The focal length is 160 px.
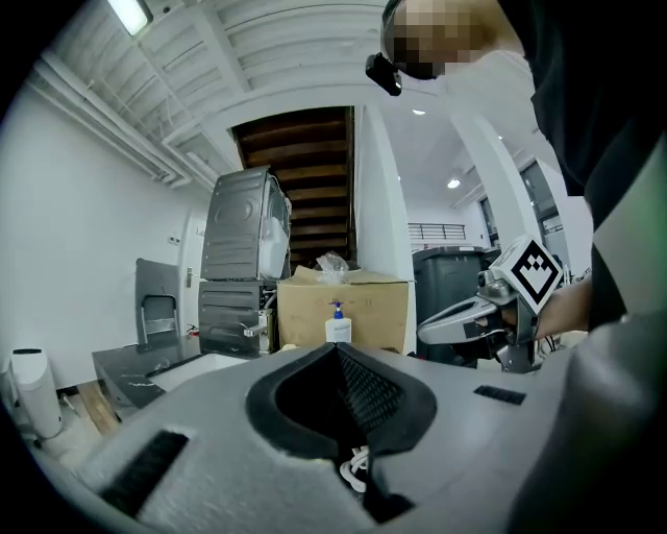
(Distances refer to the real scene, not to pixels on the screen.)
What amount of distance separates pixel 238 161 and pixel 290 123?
2.780 feet

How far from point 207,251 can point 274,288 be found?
0.562 meters

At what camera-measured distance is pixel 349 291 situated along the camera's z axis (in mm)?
574

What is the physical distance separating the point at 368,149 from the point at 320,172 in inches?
26.59

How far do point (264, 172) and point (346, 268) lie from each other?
953 millimetres

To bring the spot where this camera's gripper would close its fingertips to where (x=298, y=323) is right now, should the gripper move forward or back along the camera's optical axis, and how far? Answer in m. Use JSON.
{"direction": "forward", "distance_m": 0.485}

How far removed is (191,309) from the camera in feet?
6.553

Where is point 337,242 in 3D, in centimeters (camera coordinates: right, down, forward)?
(3.6, -38.2, 259.9)

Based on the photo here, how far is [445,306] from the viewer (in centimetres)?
86.8

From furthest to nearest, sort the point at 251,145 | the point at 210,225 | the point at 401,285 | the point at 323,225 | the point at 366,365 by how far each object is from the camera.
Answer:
the point at 323,225 > the point at 251,145 > the point at 210,225 > the point at 401,285 > the point at 366,365

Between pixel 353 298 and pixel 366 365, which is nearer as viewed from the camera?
pixel 366 365

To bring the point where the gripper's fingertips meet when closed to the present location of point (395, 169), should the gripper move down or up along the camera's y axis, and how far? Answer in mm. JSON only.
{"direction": "up", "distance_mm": 707}

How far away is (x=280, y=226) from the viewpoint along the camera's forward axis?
3.915ft

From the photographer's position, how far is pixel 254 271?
0.912 m

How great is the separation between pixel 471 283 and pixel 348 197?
5.431 ft

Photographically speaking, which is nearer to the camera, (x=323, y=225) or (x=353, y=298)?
(x=353, y=298)

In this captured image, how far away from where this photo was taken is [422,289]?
1009mm

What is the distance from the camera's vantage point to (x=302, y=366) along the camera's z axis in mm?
75

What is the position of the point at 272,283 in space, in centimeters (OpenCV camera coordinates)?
(-42.9, 12.3, 103.2)

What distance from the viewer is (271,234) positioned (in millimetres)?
1082

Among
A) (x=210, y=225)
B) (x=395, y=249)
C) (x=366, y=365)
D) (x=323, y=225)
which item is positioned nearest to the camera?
(x=366, y=365)

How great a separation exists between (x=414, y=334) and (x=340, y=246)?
2005mm

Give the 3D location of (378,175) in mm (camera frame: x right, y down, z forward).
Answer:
(327, -670, 1058)

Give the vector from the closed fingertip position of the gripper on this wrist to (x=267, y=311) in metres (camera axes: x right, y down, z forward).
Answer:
(-0.273, 0.127, 0.464)

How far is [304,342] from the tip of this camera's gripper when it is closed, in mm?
561

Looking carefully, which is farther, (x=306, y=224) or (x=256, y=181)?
(x=306, y=224)

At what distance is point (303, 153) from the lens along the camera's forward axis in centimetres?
154.1
